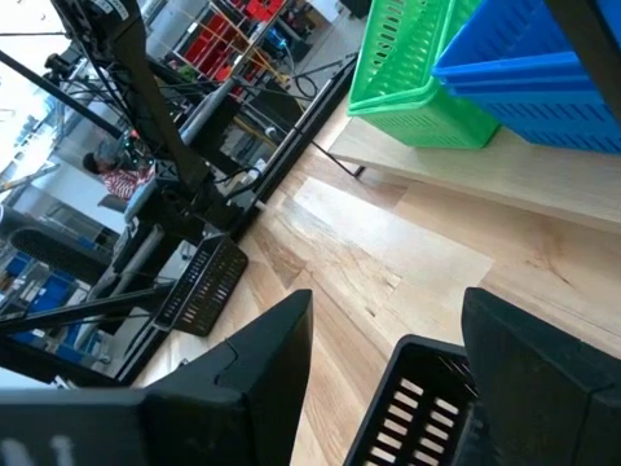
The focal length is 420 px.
depth at the surface at (196, 324):
62.6 cm
depth at the surface at (589, 202):
17.7 cm
depth at the surface at (554, 167):
20.4 cm
depth at the surface at (337, 312):
38.3 cm
